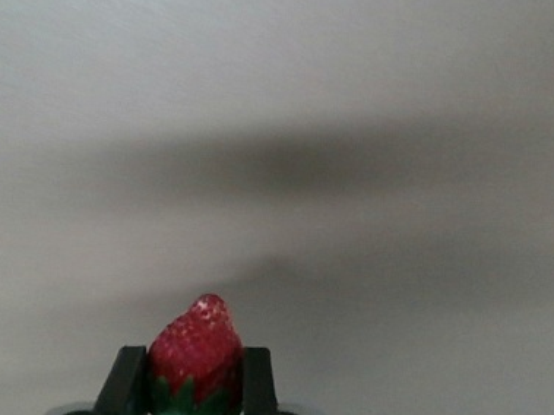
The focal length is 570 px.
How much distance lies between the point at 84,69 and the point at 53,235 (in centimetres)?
6.9

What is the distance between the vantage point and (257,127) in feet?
0.73

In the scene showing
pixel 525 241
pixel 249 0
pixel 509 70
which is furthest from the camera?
pixel 525 241

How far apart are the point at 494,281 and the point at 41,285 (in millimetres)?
194

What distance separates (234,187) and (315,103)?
0.05m

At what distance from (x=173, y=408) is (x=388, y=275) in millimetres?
126

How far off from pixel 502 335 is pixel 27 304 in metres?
0.21

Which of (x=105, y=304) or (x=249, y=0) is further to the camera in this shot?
(x=105, y=304)

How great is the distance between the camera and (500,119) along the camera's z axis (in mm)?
236

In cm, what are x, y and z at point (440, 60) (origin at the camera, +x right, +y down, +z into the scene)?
(6.4, -5.8, 22.5)

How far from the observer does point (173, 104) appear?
0.711 feet

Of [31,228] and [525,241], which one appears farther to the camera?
[525,241]

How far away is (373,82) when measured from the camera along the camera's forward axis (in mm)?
224

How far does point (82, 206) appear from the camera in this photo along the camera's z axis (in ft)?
0.74

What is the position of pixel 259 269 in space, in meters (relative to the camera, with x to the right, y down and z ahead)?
(-0.008, 0.026, 0.242)

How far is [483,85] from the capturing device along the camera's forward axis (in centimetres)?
23.1

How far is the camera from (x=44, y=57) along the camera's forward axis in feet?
0.68

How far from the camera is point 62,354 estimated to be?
242 millimetres

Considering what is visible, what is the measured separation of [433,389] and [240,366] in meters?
0.14

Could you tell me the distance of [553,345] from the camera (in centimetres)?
27.0

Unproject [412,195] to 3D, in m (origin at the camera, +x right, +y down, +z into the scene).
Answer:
(0.056, -0.006, 0.241)

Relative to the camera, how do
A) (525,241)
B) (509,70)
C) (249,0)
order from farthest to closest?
1. (525,241)
2. (509,70)
3. (249,0)

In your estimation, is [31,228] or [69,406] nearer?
[31,228]
